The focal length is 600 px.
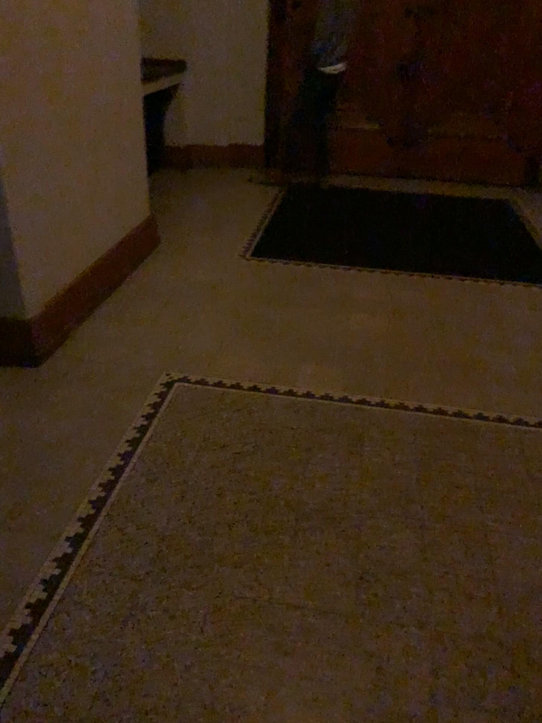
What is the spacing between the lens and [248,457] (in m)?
2.19

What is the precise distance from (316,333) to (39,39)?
178 centimetres

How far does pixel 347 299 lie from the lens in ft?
11.3

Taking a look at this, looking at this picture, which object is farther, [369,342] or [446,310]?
[446,310]

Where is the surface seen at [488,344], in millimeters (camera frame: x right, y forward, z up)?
(1109, 3031, 46)

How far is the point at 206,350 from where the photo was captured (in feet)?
9.39

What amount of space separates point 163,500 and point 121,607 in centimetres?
42

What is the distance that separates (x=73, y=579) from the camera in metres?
1.69

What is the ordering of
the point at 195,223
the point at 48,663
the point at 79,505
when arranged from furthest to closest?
the point at 195,223, the point at 79,505, the point at 48,663

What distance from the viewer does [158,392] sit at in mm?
2523

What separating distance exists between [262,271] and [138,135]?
3.70 ft

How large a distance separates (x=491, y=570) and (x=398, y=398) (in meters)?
0.90

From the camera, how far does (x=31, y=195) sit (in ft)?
8.18

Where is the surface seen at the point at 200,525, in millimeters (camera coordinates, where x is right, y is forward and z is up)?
(-220, 1892, -544)

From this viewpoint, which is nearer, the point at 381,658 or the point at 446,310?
the point at 381,658

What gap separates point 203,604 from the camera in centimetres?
164

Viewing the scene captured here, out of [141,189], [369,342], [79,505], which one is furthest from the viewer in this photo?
[141,189]

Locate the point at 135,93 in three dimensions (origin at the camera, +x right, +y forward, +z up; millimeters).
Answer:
(-801, 3557, 1552)

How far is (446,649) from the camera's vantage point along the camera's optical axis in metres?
1.56

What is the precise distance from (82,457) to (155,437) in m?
0.28

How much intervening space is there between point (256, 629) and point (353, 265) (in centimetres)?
273

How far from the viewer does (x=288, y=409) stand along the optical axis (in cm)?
246

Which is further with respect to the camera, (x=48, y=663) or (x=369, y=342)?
(x=369, y=342)
